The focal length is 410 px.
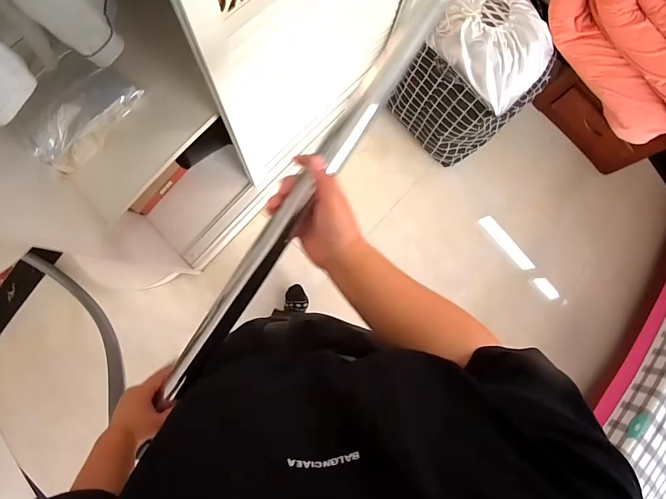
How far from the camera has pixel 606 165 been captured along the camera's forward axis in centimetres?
142.5

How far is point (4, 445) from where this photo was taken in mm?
1178

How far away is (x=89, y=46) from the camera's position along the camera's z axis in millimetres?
414

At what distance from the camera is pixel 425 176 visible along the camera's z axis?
4.820ft

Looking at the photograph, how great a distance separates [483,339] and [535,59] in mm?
1046

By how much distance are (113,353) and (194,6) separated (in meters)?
0.949

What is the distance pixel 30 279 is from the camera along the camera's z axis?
130.1cm

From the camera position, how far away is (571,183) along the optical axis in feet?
5.552

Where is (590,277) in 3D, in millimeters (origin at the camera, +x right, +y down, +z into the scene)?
(1137, 132, 1528)

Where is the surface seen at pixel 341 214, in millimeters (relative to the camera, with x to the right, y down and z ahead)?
(9, -39, 466)

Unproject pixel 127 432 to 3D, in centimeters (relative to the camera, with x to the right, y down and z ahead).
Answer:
(-26.7, 25.2, 45.7)

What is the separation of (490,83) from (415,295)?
896 mm

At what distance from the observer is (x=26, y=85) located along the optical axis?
420 millimetres

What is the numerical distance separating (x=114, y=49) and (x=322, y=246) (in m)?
0.387

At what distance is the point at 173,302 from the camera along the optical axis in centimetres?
133.3

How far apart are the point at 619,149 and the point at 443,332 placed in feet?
4.756

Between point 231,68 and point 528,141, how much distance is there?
5.402ft

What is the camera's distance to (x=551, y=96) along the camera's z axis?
4.914 feet
